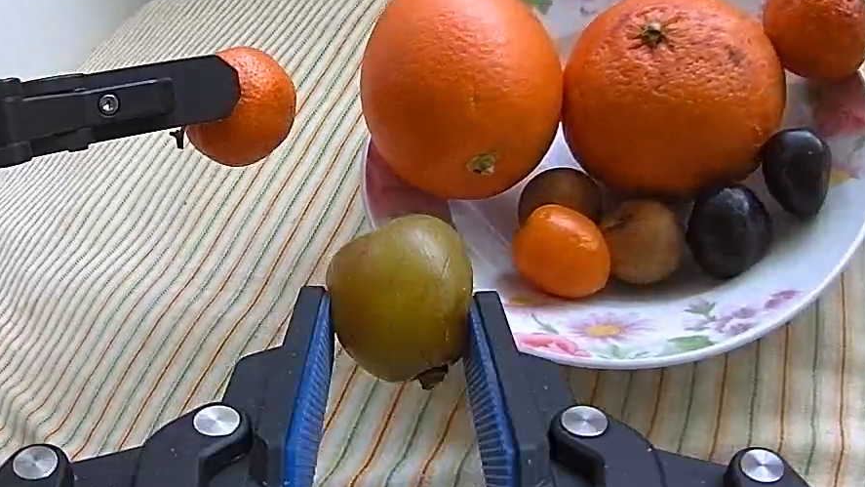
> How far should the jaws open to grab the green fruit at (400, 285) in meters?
Approx. 0.028 m
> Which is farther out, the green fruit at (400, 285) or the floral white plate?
The floral white plate
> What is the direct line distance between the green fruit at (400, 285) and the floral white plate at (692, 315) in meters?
Approx. 0.082 m
